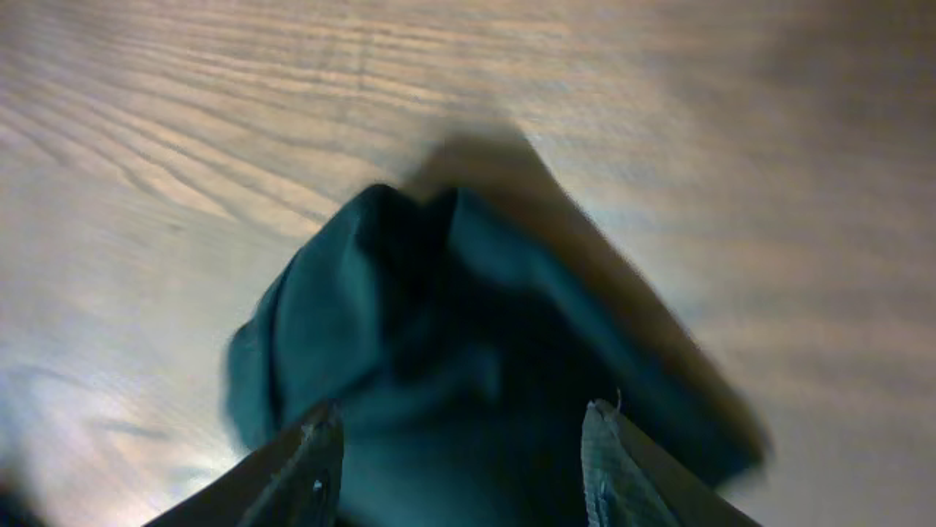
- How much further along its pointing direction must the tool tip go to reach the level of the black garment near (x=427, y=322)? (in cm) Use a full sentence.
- The remaining forward travel before the fingers are even with the black garment near (x=427, y=322) is 8.6 centimeters.
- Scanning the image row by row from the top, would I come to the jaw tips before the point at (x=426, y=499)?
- Yes.
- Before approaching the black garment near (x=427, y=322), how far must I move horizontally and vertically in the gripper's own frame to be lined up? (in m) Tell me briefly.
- Shift 0.014 meters left and 0.027 meters down.
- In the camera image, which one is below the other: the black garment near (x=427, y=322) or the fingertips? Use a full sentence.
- In the camera image, the fingertips are below the black garment near (x=427, y=322).
